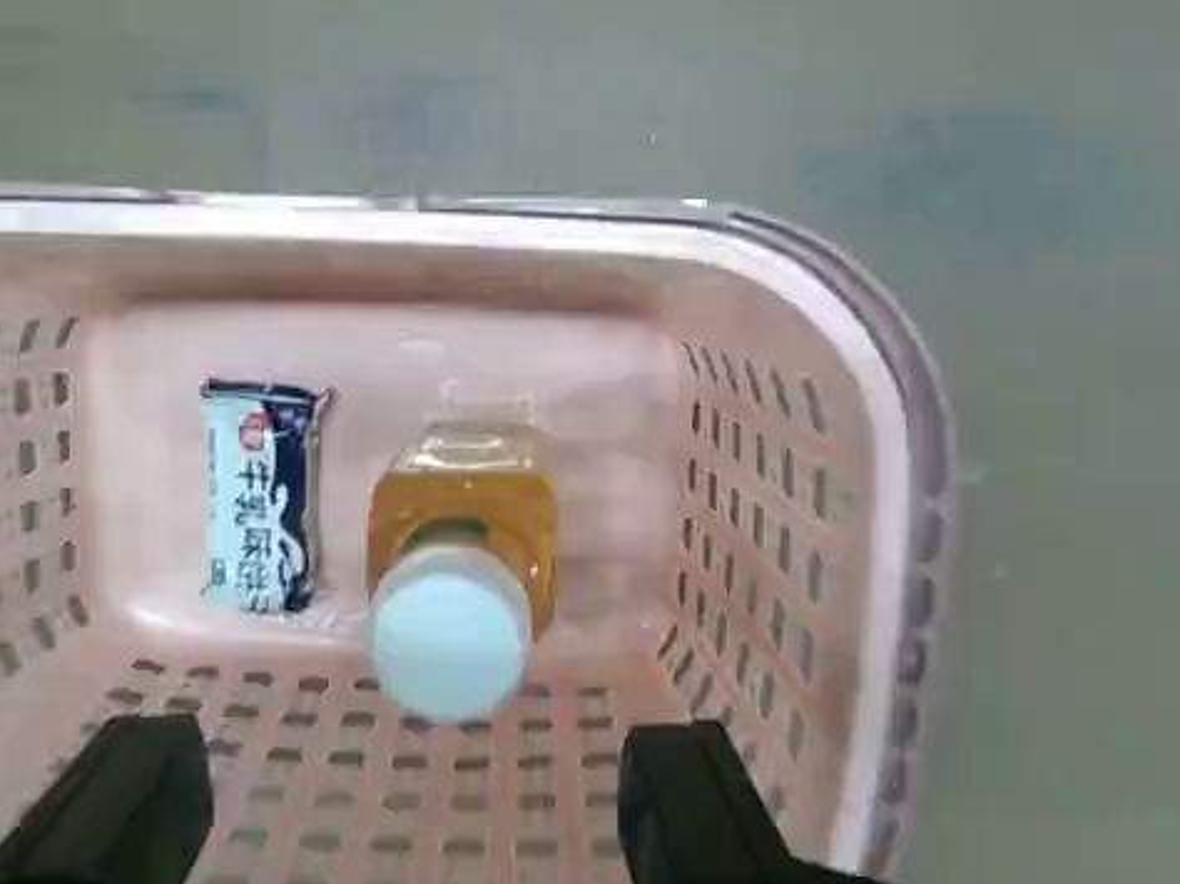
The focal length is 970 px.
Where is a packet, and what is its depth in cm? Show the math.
Location: (267, 496)
Edges: (249, 610), (265, 384)
Size in pixels = sqrt((265 - 249)^2 + (610 - 384)^2) = 227 px
Actual size ≈ 8.9 cm
Depth = focal length * actual size / size in pixels = 970 * 8.9 / 227 = 38.0 cm
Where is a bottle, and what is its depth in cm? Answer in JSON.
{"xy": [456, 556], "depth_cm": 24.0}
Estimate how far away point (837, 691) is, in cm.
23.1
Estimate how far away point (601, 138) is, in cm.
36.5
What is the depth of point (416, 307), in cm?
37.4
